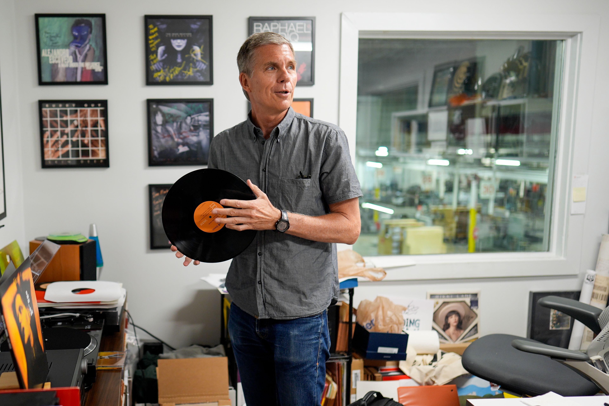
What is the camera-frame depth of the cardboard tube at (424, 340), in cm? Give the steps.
Edges: (407, 342), (439, 342)
Actual span across the view ≈ 17.1 cm
Span in the image = 439 - 407 = 32 px
Focal length ≈ 440 px
Depth = focal length × actual span / span in the image = 440 × 17.1 / 32 = 235.1 cm
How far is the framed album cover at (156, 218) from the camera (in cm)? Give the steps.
Edges: (160, 184), (162, 248)
Actual span across the view ≈ 34.4 cm
Span in the image = √((162 - 160)² + (248 - 184)²) = 64 px
Depth = focal length × actual span / span in the image = 440 × 34.4 / 64 = 236.5 cm
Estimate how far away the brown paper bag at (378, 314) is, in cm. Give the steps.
Edges: (357, 308), (406, 308)
Actual span across the view ≈ 25.2 cm
Span in the image = 406 - 357 = 49 px
Depth = focal length × actual span / span in the image = 440 × 25.2 / 49 = 226.3 cm
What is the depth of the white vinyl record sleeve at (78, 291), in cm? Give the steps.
Edges: (45, 292), (121, 290)
Actual span across the view ≈ 29.2 cm
Span in the image = √((121 - 45)² + (292 - 290)²) = 76 px
Depth = focal length × actual span / span in the image = 440 × 29.2 / 76 = 169.1 cm
